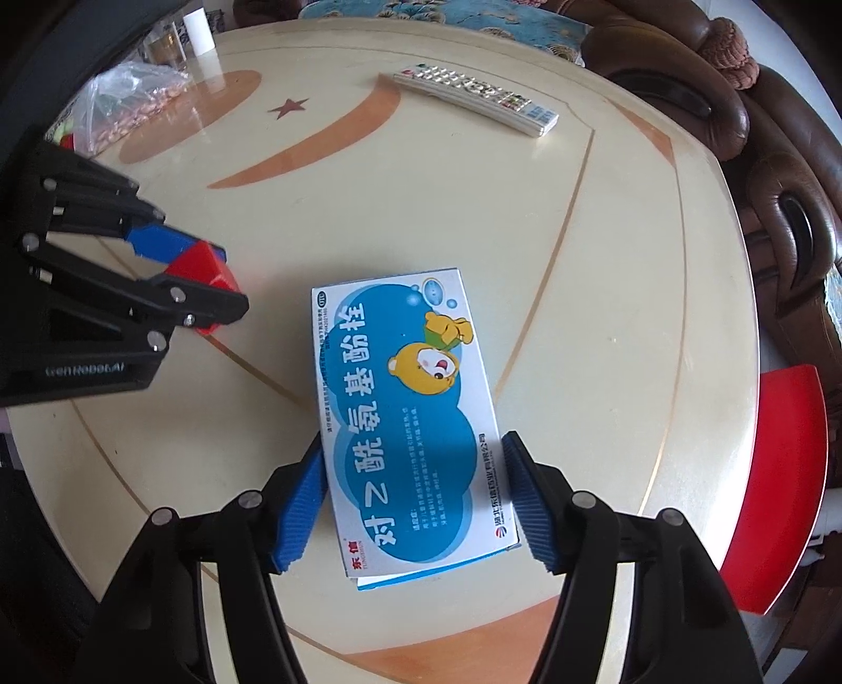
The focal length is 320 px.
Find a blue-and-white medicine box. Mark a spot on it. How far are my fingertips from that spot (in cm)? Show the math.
Where the fingertips would meet: at (420, 444), depth: about 12.9 cm
Blue-and-white medicine box: at (408, 416), depth: about 10.7 cm
Ahead = object depth - fingertip depth = 10.7 - 12.9 = -2.2 cm
Right of the fingertips: about -0.4 cm
Down from the fingertips: about -1.6 cm
Straight-line distance = sqrt(ahead^2 + right^2 + down^2) = sqrt((-2.2)^2 + (-0.4)^2 + (-1.6)^2) = 2.7 cm
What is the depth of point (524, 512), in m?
0.087
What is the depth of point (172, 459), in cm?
11.9
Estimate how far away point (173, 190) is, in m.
0.172
